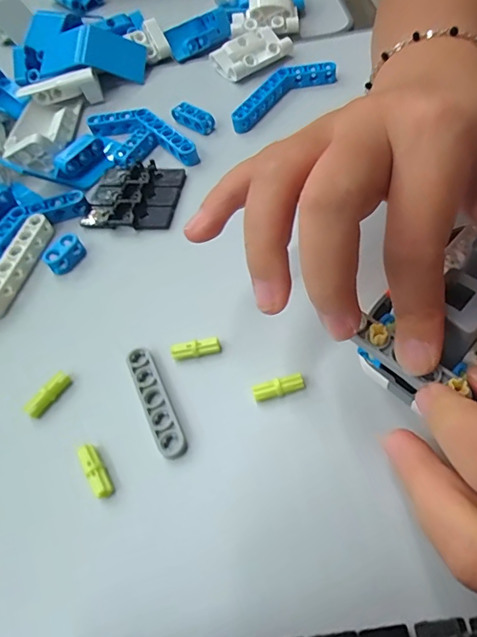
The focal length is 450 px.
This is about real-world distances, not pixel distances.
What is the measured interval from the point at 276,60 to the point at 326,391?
24.1 cm

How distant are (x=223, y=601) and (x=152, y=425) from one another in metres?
0.064

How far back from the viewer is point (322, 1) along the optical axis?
1.127ft

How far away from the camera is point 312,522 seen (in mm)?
157

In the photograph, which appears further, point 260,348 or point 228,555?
point 260,348

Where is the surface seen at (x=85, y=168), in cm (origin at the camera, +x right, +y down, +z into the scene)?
(-8.8, -8.8, 26.8)

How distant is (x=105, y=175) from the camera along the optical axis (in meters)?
0.266

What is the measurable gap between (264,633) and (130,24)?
15.55 inches

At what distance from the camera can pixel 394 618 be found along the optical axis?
13.6 cm

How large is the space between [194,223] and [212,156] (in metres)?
0.122

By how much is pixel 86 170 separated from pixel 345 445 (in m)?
0.210

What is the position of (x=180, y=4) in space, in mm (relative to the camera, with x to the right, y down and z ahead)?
(-52, -286, 399)

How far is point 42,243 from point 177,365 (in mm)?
108

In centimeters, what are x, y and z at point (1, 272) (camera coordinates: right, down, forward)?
(-11.2, -2.3, 22.9)

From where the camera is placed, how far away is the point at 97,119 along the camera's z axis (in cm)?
28.3

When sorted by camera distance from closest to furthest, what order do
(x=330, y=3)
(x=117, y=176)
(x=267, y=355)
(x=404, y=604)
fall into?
(x=404, y=604)
(x=267, y=355)
(x=117, y=176)
(x=330, y=3)

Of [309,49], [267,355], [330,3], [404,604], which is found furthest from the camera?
[330,3]

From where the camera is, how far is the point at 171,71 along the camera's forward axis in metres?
0.319

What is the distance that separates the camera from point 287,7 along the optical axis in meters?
0.315

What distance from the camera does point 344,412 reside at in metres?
0.173

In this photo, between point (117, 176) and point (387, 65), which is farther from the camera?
point (117, 176)

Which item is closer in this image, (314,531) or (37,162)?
(314,531)

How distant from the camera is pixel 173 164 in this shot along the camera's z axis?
10.26 inches
